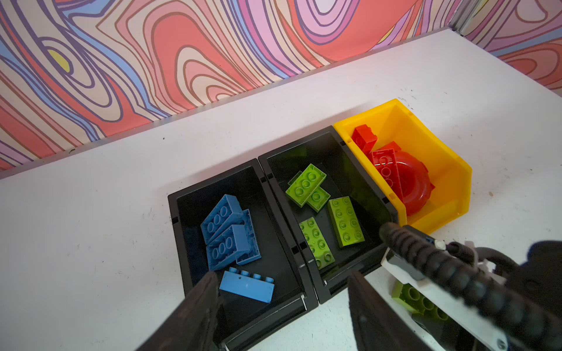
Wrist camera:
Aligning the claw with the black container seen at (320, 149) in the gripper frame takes 0.064 metres right and 0.022 metres down.
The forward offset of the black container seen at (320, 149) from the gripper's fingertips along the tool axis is 0.232 metres.
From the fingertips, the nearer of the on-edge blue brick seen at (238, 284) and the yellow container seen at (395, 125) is the on-edge blue brick.
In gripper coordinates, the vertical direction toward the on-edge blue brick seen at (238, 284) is down.
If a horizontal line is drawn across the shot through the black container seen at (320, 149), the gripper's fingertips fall below it.
